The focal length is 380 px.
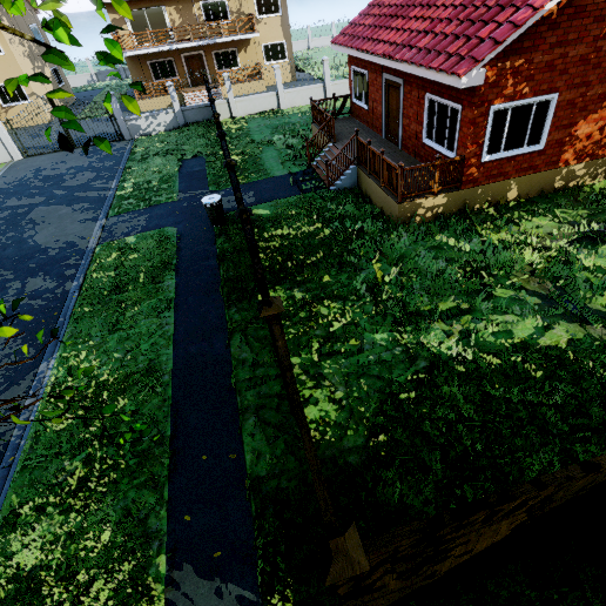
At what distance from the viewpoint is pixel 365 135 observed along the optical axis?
16.0m

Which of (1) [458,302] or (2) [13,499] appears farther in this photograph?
(1) [458,302]

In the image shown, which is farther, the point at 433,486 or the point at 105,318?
the point at 105,318

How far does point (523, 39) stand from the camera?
895 centimetres

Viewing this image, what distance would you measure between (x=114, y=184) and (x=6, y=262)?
21.3ft

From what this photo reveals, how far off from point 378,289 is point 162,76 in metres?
31.5

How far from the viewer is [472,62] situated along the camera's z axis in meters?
8.82

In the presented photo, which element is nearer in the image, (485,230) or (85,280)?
(485,230)

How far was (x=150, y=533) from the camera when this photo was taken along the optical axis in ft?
18.0

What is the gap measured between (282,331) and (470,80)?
7.94 m

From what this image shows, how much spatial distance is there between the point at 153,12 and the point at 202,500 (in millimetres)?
41250

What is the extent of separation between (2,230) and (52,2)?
17035 millimetres

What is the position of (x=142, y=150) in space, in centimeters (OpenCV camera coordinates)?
(-867, -825, 2166)

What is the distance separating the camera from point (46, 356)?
30.3ft

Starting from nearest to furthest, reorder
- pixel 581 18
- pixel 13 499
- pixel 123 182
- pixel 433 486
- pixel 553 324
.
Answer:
pixel 433 486 < pixel 13 499 < pixel 553 324 < pixel 581 18 < pixel 123 182

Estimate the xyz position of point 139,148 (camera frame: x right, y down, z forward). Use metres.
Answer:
(-9.07, -8.57, 22.19)

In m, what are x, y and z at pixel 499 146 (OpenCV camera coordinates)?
(5.53, -4.36, 10.43)

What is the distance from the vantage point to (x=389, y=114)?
14.7 metres

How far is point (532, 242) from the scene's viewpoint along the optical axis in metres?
9.59

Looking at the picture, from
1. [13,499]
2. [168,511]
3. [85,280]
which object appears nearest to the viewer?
[168,511]

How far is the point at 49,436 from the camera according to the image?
7.29m

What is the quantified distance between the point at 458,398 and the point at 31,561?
6.98 meters

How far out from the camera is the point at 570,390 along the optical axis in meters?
6.14
